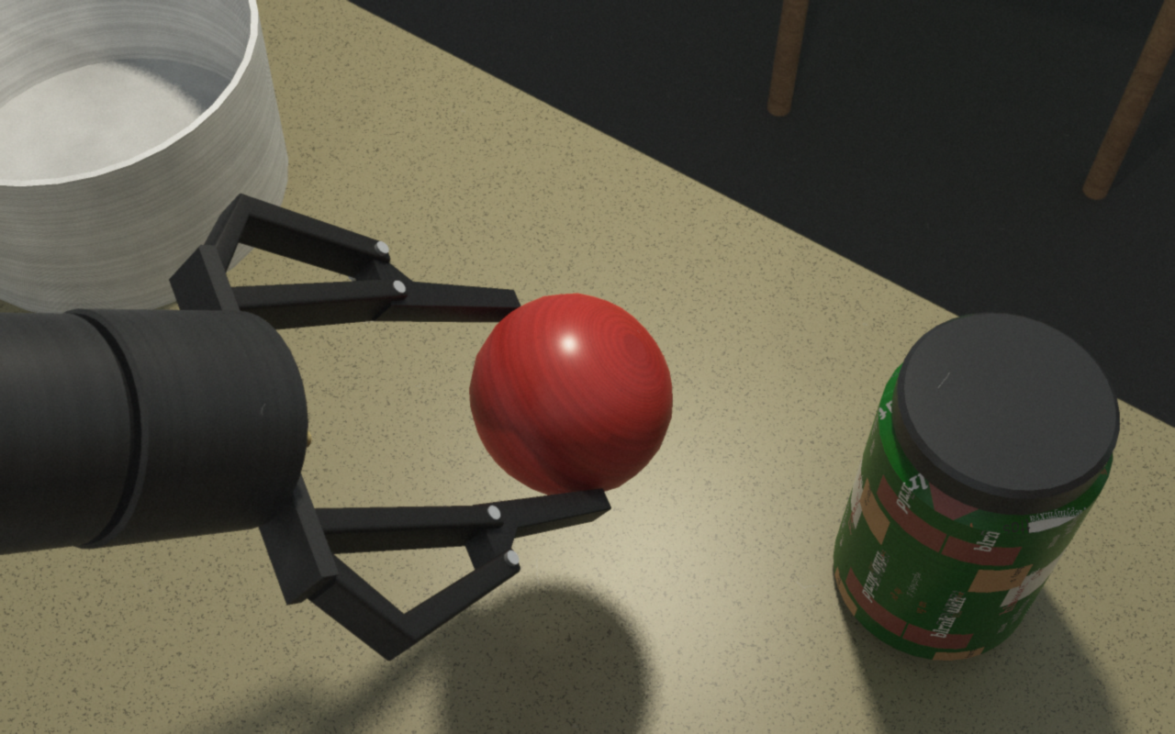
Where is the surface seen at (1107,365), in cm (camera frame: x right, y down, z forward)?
(55.5, -0.1, 156.0)

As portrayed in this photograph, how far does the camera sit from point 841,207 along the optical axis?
1679 millimetres

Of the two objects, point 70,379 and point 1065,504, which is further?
point 1065,504

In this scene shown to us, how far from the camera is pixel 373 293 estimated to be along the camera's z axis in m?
0.457

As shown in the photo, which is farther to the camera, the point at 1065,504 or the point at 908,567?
the point at 908,567

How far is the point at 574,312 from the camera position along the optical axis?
1.587ft

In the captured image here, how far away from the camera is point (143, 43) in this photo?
744 millimetres

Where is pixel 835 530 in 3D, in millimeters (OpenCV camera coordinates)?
(103, 68, 608)

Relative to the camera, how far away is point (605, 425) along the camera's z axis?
473 mm

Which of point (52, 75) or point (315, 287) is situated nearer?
point (315, 287)

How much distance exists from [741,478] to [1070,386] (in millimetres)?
169

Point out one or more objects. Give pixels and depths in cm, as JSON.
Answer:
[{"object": "jar", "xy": [973, 483], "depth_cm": 46.9}]

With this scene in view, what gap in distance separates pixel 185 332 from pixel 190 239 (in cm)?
29.1

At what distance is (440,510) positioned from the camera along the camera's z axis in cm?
42.7

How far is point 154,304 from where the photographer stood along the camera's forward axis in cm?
66.7

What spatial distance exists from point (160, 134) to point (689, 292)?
10.83 inches

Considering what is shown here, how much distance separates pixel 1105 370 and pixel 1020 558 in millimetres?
1136

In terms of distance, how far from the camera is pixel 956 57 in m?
1.814
